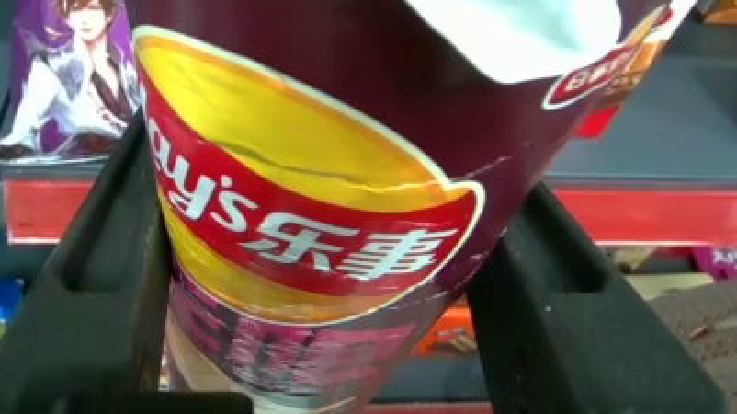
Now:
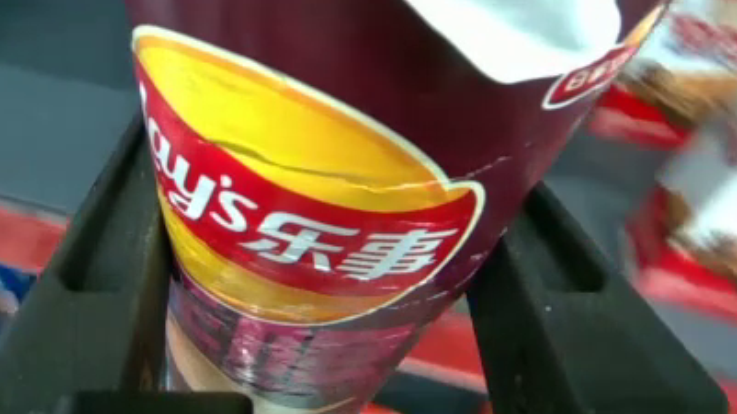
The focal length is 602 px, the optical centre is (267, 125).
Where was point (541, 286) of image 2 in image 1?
on the gripper
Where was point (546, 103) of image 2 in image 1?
on the gripper
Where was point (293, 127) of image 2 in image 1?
moved
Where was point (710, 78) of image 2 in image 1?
out of view
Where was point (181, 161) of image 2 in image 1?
on the gripper
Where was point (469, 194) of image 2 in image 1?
on the gripper
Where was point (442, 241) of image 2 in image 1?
on the gripper
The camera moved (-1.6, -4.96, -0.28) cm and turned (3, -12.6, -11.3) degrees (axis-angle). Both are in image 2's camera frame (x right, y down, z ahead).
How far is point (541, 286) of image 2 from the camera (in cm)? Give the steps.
Match in image 1: it moves with the camera, so can't triangulate
Estimated depth ~ 8.3 cm
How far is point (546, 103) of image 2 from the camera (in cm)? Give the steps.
Match in image 1: it moves with the camera, so can't triangulate
Estimated depth ~ 5.8 cm
